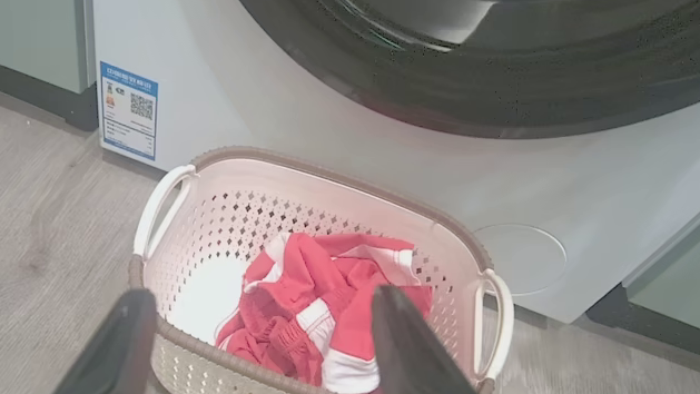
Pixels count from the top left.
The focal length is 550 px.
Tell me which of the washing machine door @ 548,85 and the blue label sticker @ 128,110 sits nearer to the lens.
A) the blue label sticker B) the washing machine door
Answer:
B
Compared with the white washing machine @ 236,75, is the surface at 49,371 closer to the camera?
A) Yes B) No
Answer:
A
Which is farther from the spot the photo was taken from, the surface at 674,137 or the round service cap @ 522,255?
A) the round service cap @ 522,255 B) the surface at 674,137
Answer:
A
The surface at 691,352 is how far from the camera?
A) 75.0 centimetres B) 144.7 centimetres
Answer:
A
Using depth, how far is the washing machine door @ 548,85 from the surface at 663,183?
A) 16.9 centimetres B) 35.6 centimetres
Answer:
A
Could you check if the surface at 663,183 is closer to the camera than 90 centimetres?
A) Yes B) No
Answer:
A
